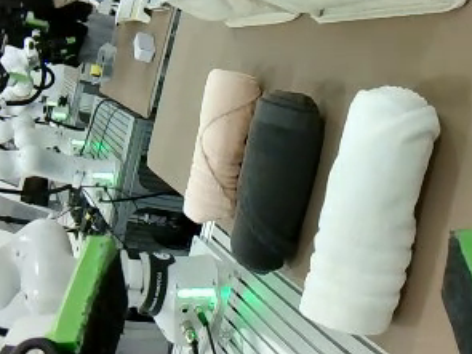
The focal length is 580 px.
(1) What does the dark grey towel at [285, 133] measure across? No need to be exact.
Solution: 8 cm.
